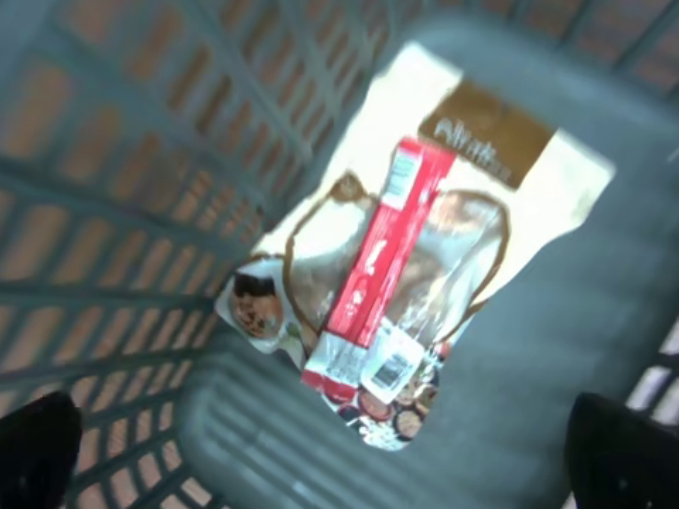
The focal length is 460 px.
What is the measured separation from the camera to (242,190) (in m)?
0.229

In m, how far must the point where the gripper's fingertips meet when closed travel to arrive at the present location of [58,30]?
0.111

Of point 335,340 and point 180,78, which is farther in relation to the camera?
point 335,340

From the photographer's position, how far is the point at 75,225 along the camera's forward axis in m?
0.148

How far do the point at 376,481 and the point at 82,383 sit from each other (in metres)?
0.183

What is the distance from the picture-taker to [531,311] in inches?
11.22

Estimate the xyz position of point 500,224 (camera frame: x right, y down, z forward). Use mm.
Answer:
(95, -18, 278)

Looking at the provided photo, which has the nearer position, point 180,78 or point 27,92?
point 27,92

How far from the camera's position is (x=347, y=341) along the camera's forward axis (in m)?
0.260

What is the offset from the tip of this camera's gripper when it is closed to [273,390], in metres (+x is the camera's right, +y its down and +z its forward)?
(-0.037, 0.054, 0.198)

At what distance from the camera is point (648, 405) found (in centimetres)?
24.5

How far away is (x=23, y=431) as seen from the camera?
74 millimetres

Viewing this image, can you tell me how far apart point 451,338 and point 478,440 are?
6.6cm

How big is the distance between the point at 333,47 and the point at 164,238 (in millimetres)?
129

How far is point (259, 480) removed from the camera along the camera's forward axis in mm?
290

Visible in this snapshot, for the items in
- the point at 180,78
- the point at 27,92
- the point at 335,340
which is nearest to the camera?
the point at 27,92

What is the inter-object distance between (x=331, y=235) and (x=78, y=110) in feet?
0.562

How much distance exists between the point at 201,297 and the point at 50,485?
171mm

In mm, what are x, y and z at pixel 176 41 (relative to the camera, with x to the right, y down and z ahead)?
(-52, -67, 142)

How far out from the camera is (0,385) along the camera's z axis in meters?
0.154

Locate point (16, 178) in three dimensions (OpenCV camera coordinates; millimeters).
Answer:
(-89, -21, 121)

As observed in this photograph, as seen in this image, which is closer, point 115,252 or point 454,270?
point 115,252

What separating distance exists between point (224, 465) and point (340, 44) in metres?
0.263

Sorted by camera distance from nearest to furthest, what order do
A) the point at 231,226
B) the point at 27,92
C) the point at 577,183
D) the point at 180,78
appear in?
the point at 27,92
the point at 180,78
the point at 231,226
the point at 577,183

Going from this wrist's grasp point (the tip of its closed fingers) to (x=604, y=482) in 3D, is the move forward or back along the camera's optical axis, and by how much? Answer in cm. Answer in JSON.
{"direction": "back", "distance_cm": 1.8}

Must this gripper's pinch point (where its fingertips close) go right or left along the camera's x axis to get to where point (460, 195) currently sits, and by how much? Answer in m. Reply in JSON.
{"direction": "right", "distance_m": 0.076}

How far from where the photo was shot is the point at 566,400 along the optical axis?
0.280 m
